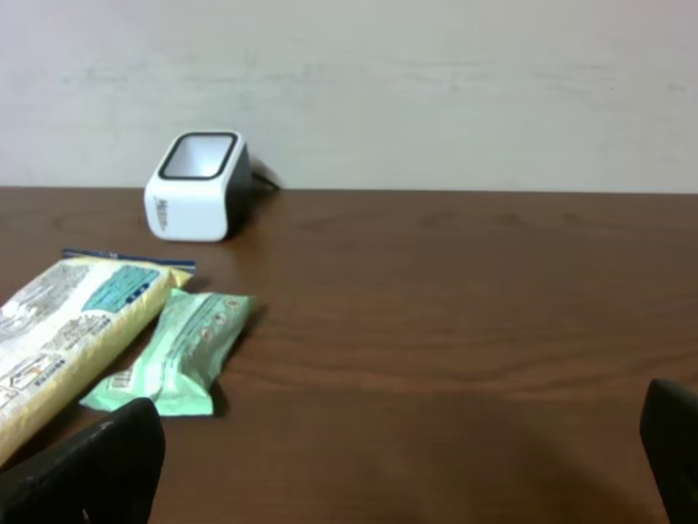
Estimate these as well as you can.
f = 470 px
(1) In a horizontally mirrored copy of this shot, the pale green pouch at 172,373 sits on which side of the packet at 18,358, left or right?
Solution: left
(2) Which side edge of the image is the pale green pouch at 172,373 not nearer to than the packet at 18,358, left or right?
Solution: left
